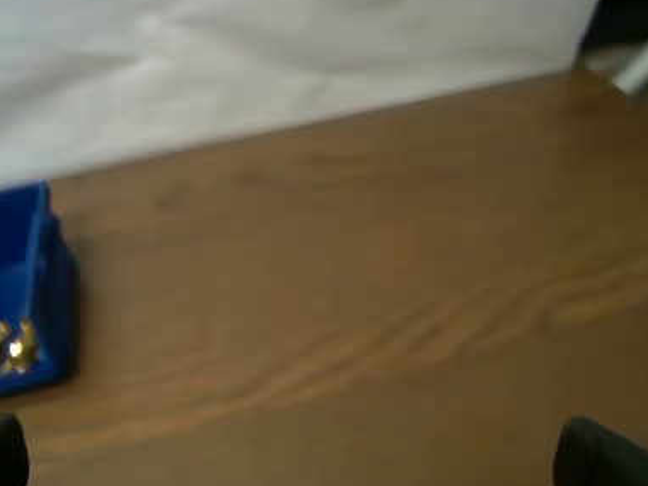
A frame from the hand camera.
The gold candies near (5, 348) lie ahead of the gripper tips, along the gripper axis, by 269 mm.
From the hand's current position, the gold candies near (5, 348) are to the left.
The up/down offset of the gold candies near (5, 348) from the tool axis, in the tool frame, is 205 mm down.
